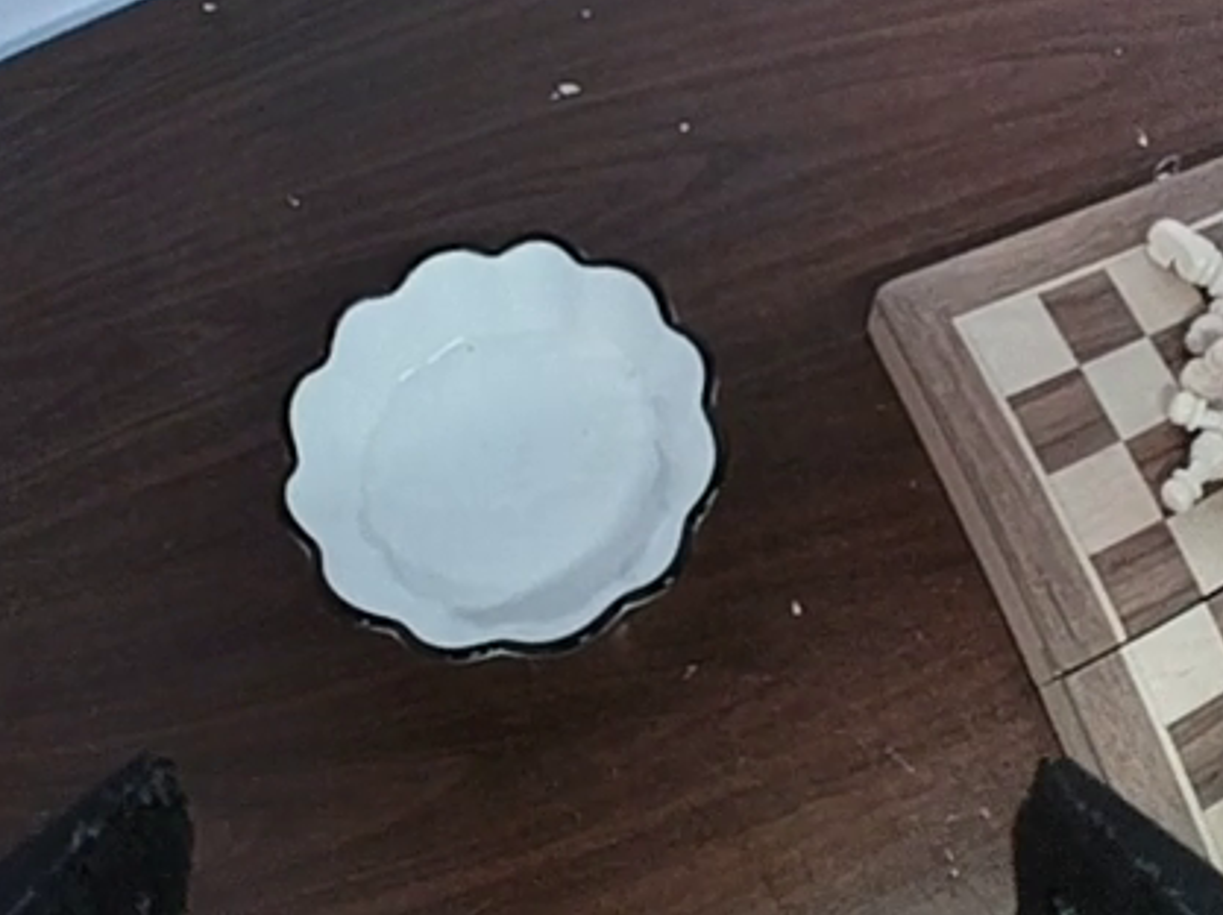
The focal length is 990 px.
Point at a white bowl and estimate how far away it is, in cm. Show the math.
Position in the image: (500, 444)
Edges: (292, 470), (715, 428)
Size in the image = sqrt((715 - 292)^2 + (470 - 428)^2) = 425 px
Physical size ≈ 13.4 cm
Depth = focal length * physical size / size in the image = 990 * 13.4 / 425 = 31.2 cm
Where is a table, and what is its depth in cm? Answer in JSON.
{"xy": [863, 24], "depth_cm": 42.5}
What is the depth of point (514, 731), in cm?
29.2
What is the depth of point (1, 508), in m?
0.35
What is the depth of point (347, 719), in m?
0.30
